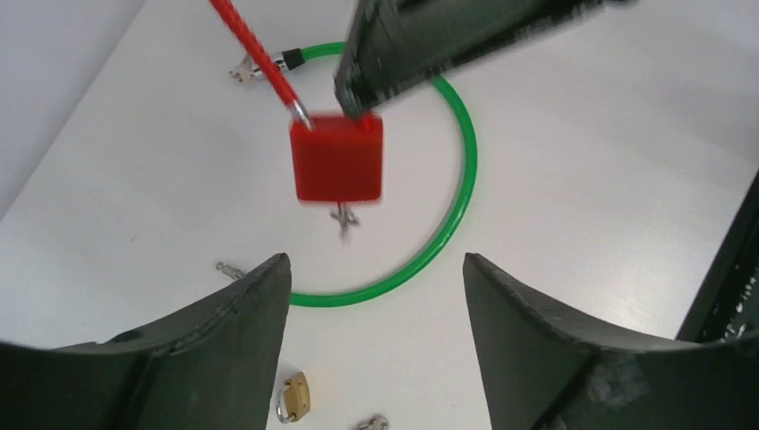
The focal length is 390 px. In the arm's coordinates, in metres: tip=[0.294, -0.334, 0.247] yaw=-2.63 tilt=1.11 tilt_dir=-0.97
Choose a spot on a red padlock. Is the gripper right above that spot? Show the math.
Red padlock: at (336, 159)
Spot straight below the gripper: (420, 286)
Error right in the image: about -0.010 m
Error up in the image: about 0.033 m
Image right, in the arm's axes = (cos(yaw), sin(yaw)) = (cos(-2.63), sin(-2.63)) = (-0.872, -0.490)
Image up, in the arm's axes = (-sin(yaw), cos(yaw)) = (0.490, -0.872)
Move = error right * image right + error up * image up = -0.010 * (-0.872, -0.490) + 0.033 * (0.490, -0.872) = (0.025, -0.024) m
Goal = tip + move = (0.294, -0.334) + (0.025, -0.024) = (0.319, -0.358) m
Length of the move = sqrt(0.025^2 + (-0.024)^2) = 0.035 m
Lined up (within 0.02 m)? 0.035 >= 0.02, so no
